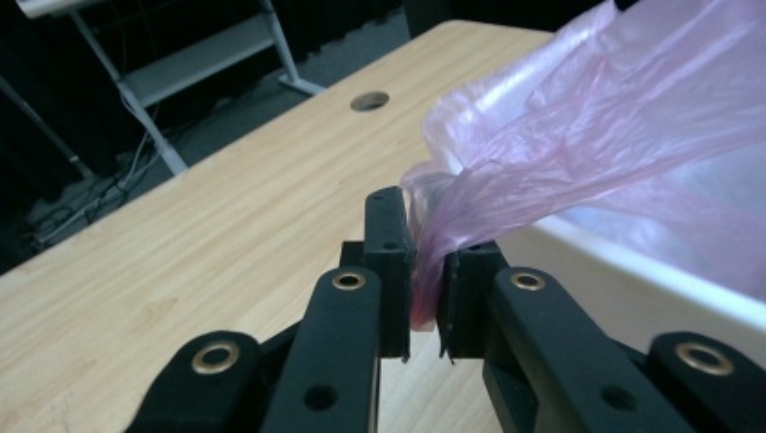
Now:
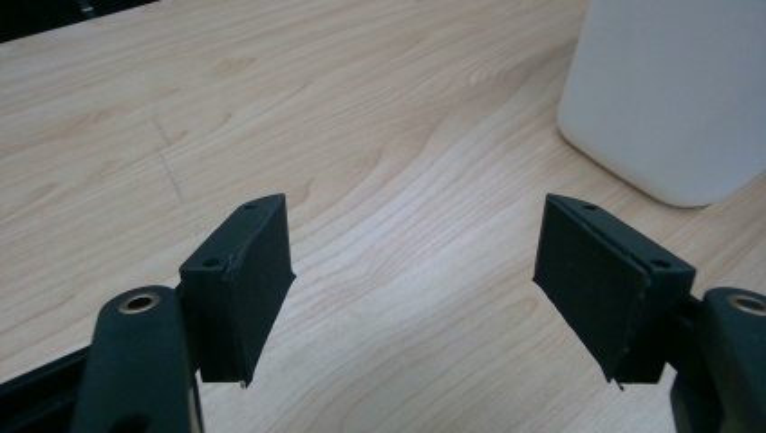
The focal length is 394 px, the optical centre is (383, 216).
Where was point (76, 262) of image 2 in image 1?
out of view
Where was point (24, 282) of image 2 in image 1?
out of view
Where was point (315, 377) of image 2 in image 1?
out of view
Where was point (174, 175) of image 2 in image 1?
out of view
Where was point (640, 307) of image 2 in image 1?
on the gripper
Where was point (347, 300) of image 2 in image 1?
out of view
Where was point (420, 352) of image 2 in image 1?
out of view
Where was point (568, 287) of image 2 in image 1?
on the gripper
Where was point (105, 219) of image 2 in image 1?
out of view
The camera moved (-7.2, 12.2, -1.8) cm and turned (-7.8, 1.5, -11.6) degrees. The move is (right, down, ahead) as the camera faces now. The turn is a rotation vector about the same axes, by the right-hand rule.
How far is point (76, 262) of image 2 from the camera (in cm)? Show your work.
Match in image 1: out of view, so can't triangulate
Depth ≈ 20.5 cm
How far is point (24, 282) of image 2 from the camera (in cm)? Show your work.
Match in image 1: out of view, so can't triangulate
Depth ≈ 19.9 cm
